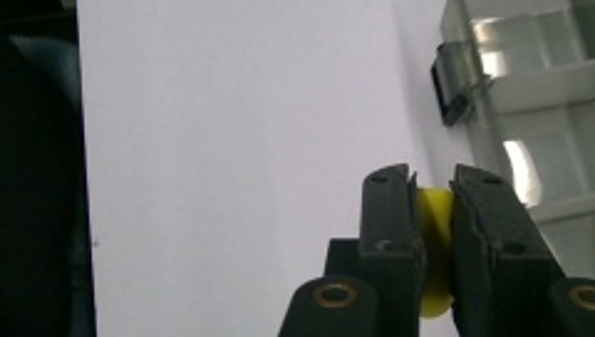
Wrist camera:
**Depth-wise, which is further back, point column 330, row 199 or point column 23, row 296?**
Point column 23, row 296

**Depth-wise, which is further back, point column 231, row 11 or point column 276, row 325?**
Point column 231, row 11

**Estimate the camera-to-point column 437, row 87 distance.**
22.1 centimetres

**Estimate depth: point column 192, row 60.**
24.5 centimetres

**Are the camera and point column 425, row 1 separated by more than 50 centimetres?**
No

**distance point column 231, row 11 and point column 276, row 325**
13.9 centimetres

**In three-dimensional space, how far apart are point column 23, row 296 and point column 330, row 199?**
14.9 centimetres

